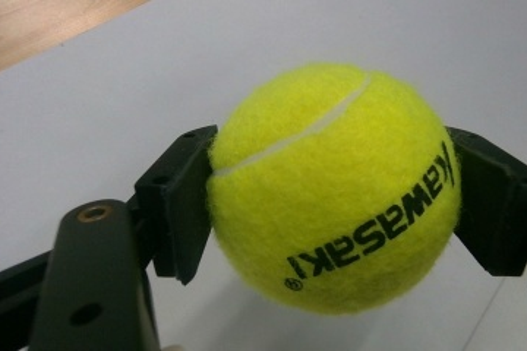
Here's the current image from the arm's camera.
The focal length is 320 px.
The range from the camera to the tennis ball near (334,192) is 73 millimetres.
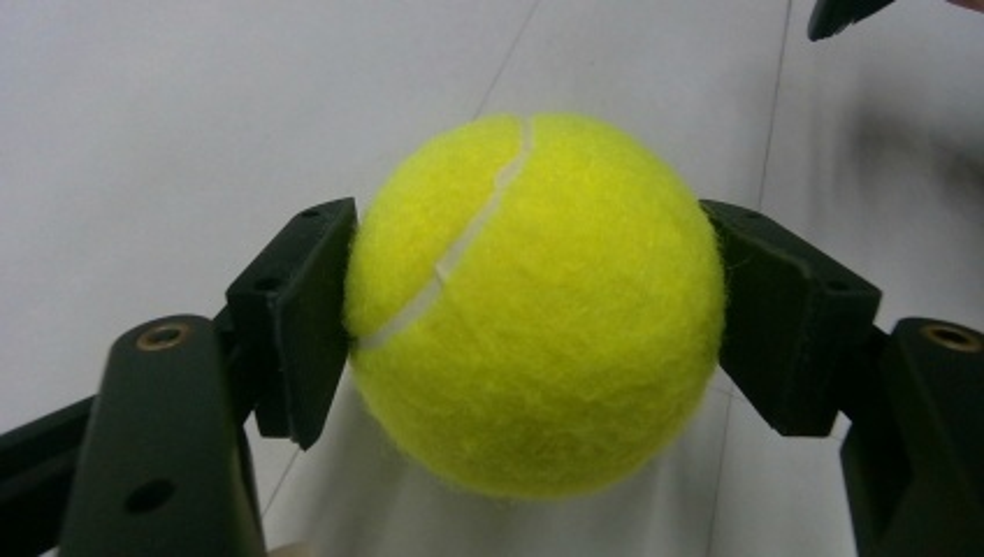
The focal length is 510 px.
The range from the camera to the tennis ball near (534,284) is 57 millimetres.
